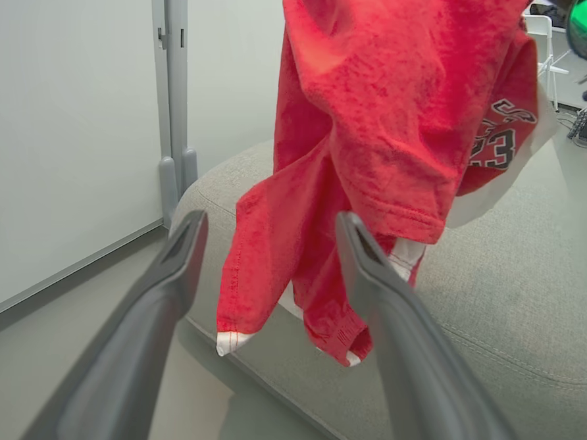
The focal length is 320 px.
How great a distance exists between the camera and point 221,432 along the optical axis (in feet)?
1.597

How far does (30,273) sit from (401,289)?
673 millimetres

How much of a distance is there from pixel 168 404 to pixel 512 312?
49.0 centimetres

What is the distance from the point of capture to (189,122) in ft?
2.311

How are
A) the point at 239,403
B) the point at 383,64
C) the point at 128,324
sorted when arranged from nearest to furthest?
the point at 128,324
the point at 383,64
the point at 239,403

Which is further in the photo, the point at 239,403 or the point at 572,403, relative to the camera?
the point at 239,403

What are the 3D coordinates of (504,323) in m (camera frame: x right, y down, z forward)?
(0.201, 0.099, 0.322)

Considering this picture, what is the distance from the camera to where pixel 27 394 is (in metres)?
0.457

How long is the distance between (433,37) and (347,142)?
68 millimetres

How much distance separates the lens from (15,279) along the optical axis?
0.505 m

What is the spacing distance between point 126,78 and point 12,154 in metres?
0.224

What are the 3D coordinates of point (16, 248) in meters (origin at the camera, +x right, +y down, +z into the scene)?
(-0.464, 0.049, 0.485)

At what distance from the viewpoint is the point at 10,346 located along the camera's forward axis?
0.506m

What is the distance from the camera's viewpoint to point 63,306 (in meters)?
0.592

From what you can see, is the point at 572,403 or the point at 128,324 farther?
the point at 572,403

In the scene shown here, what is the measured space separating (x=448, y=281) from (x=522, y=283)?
3.05 inches

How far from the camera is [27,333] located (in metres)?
0.532

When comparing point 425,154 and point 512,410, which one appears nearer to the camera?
point 425,154

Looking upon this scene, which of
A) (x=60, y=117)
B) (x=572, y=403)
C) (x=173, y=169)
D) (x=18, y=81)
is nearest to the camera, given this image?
(x=572, y=403)

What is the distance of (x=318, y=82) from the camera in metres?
0.142

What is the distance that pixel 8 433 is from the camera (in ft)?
1.349

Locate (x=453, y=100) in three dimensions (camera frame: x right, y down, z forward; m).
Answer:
(0.076, -0.057, 0.155)

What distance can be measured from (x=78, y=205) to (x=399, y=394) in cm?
64.4
